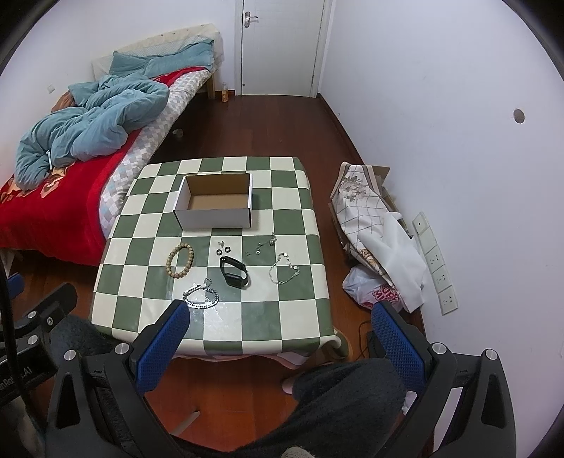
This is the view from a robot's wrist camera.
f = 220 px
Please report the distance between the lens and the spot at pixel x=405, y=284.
672 millimeters

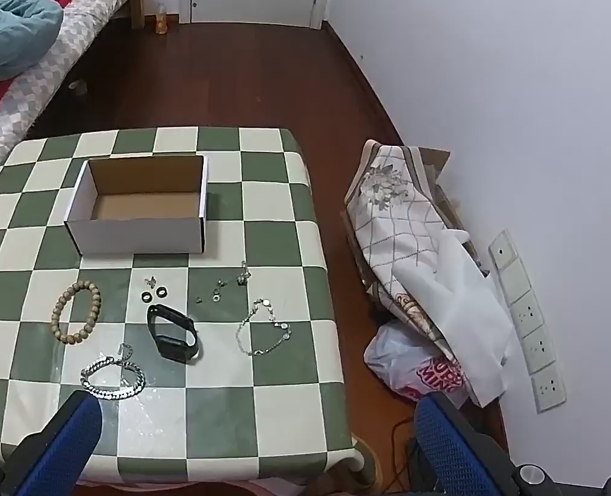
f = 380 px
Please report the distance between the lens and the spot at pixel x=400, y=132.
1437 millimeters

